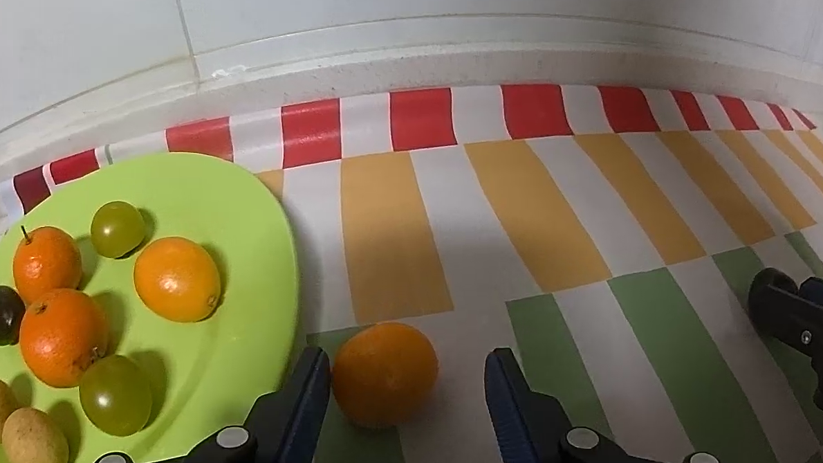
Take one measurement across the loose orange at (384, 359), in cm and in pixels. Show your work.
Real span ≈ 3.2 cm
Endpoints: (381, 322), (390, 427)
Apparent span = √((390 − 381)² + (427 − 322)²) = 105 px
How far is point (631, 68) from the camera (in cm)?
25.3
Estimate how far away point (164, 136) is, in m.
0.217
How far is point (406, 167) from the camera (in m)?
0.220
